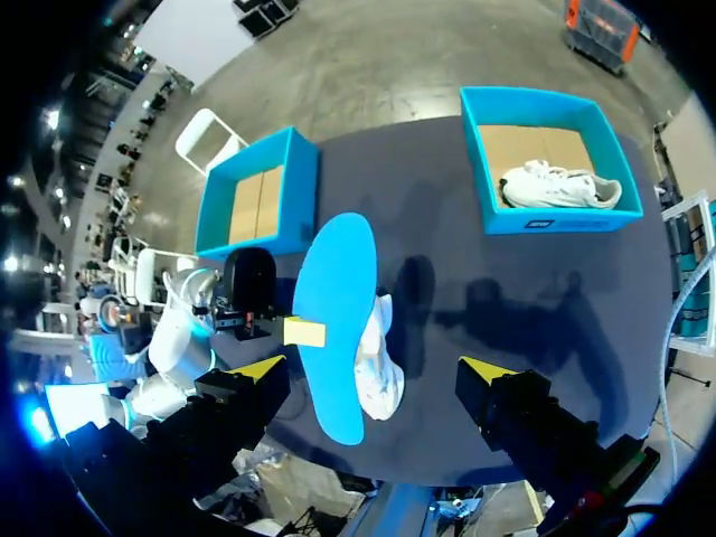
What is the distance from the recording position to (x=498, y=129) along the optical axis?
0.448 metres

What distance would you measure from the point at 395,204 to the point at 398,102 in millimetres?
1417

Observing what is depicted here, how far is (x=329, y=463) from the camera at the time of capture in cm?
52.1

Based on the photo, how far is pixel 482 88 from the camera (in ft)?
1.112

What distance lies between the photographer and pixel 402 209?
20.45 inches

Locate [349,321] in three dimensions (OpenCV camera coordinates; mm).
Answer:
(-21, 41, 206)

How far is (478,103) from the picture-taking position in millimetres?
387

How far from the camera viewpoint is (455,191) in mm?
483

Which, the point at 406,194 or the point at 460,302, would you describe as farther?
the point at 406,194

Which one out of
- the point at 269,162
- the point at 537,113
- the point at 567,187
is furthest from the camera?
the point at 269,162

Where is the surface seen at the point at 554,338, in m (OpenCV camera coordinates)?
(0.390, 0.137, 0.387)

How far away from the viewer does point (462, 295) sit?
18.24 inches

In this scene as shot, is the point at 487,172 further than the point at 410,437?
No

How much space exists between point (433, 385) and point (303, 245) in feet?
1.436

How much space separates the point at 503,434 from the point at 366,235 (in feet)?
0.615

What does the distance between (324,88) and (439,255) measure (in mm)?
2106

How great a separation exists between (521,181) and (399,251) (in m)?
0.304

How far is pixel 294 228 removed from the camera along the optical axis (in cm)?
50.6

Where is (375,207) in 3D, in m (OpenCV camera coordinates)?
(0.004, -0.159, 0.540)

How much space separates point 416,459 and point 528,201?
0.641 m

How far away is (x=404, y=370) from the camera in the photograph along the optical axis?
48.7 cm

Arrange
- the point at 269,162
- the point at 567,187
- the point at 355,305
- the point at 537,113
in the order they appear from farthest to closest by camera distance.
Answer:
the point at 269,162 → the point at 537,113 → the point at 567,187 → the point at 355,305

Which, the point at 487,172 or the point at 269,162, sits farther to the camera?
the point at 269,162
